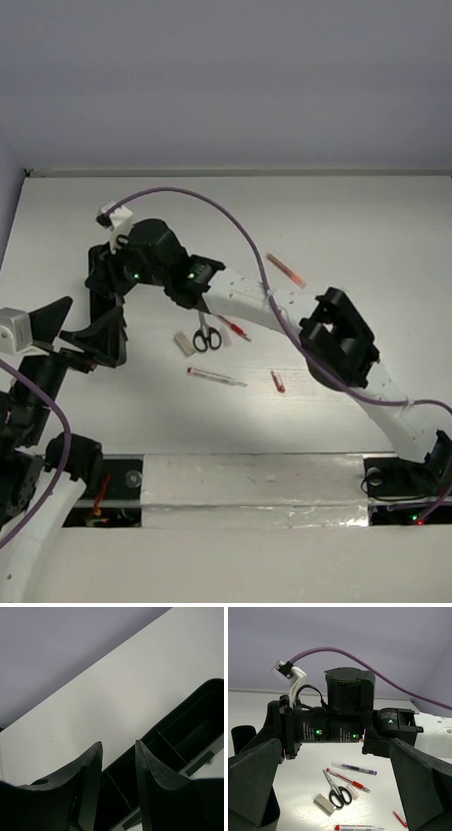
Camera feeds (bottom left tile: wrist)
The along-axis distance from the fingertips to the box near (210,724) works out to 8.5cm.
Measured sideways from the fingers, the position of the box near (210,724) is 12.6cm to the right.
